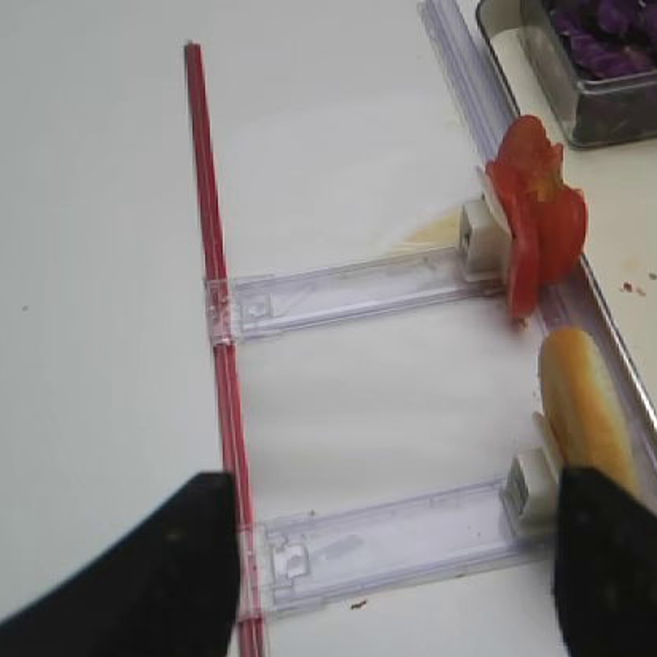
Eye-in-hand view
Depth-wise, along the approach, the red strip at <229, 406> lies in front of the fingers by 9.3 inches.
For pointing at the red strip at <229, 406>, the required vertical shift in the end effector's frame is down.
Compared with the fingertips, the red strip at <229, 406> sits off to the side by 3.0 inches to the left.
